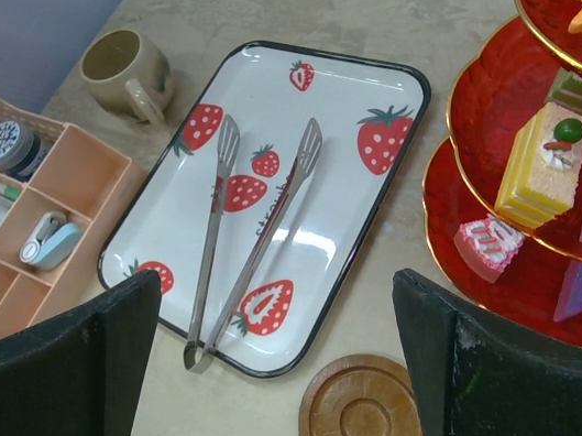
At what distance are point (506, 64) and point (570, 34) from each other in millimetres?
123

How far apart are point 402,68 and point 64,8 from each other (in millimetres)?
547

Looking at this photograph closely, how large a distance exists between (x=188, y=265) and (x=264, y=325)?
11.0cm

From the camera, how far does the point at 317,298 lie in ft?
1.30

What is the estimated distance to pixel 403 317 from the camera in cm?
14.0

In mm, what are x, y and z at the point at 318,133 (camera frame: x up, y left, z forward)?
(89, -29, 464)

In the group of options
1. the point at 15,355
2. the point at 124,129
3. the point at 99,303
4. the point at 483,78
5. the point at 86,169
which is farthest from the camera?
the point at 124,129

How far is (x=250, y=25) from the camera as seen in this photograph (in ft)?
1.95

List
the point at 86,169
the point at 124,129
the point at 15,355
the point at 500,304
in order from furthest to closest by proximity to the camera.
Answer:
the point at 124,129
the point at 86,169
the point at 500,304
the point at 15,355

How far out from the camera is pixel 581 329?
1.058 feet

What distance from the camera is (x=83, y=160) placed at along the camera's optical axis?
0.50 meters

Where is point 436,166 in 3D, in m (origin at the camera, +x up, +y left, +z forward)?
(0.045, -0.129, 0.388)

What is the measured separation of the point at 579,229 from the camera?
0.846ft

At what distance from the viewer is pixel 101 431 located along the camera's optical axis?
0.10 meters

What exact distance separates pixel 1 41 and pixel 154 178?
13.86 inches

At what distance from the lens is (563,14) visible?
0.19 meters

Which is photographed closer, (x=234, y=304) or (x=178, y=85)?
(x=234, y=304)

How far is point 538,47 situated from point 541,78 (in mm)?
20

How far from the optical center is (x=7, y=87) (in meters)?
0.64

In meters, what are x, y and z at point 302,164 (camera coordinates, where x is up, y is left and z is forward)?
(0.053, -0.011, 0.439)

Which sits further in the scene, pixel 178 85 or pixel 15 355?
pixel 178 85

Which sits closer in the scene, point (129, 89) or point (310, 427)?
point (310, 427)

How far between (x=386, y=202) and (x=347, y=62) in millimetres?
182
